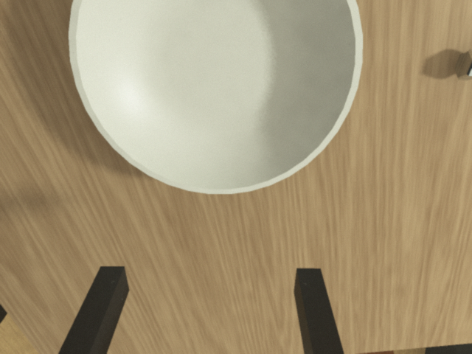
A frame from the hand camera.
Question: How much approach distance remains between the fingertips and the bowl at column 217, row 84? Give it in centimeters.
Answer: It's 8.2 cm.

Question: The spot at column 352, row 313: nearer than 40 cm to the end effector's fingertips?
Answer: Yes.

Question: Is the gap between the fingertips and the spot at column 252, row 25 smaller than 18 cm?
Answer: Yes.

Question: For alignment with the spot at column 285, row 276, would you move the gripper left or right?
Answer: Right!

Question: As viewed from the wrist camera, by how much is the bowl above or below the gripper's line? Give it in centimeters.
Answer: Shift 5.0 cm up to line up.

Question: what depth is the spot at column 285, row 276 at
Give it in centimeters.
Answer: 25.0 cm, roughly.

